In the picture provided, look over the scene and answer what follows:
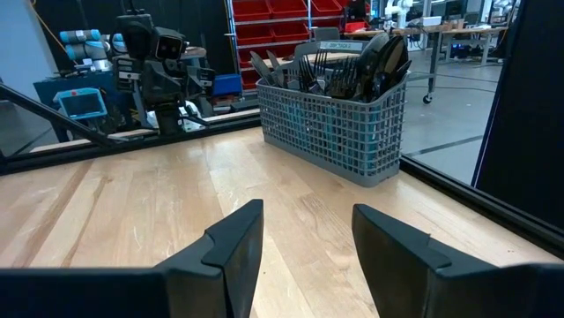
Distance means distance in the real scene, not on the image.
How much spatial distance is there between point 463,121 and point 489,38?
2904 mm

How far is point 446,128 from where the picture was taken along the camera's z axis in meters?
2.740

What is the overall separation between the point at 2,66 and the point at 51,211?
4264mm

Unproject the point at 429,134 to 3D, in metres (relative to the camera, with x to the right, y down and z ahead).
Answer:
(1.350, -0.237, 2.638)

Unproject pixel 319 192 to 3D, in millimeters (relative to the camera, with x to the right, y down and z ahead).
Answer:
(54, 48, 435)

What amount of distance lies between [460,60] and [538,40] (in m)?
4.782

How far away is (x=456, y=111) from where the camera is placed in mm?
3189

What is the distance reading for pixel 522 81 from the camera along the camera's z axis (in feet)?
3.909

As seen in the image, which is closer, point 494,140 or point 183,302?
point 183,302

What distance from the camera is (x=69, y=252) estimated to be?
353 mm

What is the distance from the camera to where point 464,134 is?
2.564 m

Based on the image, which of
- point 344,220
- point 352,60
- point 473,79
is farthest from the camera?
point 473,79

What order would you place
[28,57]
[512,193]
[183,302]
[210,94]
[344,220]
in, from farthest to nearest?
1. [28,57]
2. [512,193]
3. [210,94]
4. [344,220]
5. [183,302]

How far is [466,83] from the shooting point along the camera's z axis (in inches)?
158.73

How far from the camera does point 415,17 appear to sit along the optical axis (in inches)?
136.35

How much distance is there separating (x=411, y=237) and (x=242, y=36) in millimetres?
4106

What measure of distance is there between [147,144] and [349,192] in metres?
0.499

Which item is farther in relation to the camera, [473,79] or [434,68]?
[473,79]

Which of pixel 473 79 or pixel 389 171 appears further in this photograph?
pixel 473 79

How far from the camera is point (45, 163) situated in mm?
623

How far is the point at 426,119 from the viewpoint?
3030 millimetres

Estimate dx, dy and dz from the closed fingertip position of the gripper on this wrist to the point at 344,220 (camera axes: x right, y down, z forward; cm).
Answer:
(6.7, 5.9, 26.0)

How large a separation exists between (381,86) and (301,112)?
15.9 cm

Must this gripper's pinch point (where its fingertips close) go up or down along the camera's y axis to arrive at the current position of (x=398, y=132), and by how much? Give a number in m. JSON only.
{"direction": "up", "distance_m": 0.061}

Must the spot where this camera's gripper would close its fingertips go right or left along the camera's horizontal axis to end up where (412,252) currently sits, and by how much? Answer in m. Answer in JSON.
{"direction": "right", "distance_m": 0.019}

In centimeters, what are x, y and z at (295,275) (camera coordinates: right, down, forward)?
(1.2, 11.8, 29.3)

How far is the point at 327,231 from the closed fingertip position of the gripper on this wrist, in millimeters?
254
